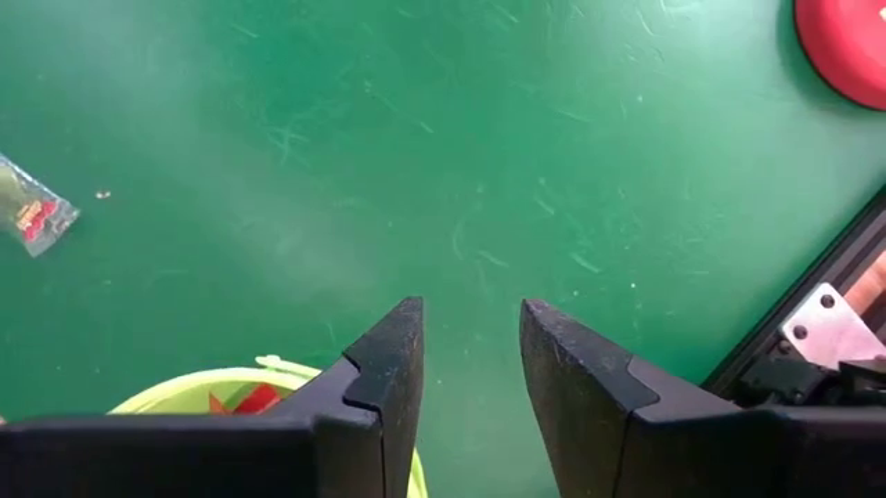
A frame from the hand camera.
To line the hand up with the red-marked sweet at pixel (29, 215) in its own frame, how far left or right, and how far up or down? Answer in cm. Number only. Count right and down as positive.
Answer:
-25.9, 2.1
